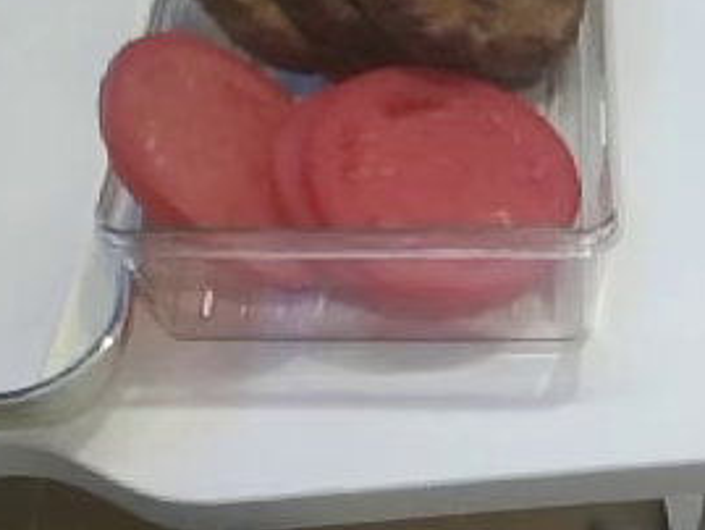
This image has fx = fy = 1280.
the spot at (x=111, y=98) camera distance: 34.3 cm.
the spot at (x=279, y=48) camera distance: 39.2 cm.
the spot at (x=640, y=263) camera distance: 36.9 cm.
the spot at (x=305, y=216) camera distance: 34.5 cm.
the spot at (x=564, y=371) camera distance: 34.7 cm.
the spot at (x=470, y=108) camera distance: 37.9 cm.
sensor-to-spot at (x=58, y=373) distance: 33.1 cm.
